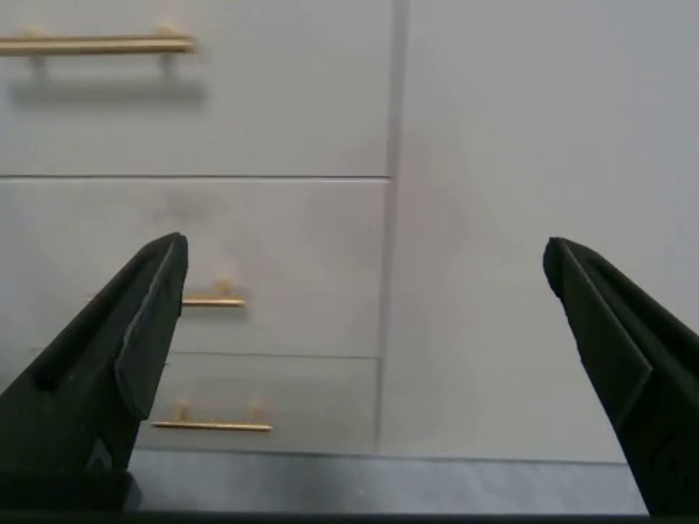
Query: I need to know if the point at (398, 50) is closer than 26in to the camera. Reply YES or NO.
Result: YES
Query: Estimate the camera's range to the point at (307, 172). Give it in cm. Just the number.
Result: 38.1
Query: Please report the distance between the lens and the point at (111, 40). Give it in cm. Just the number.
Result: 30.1
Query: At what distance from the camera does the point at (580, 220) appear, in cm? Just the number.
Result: 42.8
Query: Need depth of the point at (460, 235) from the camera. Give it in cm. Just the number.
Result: 43.5
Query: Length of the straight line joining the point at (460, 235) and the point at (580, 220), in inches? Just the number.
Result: 4.2
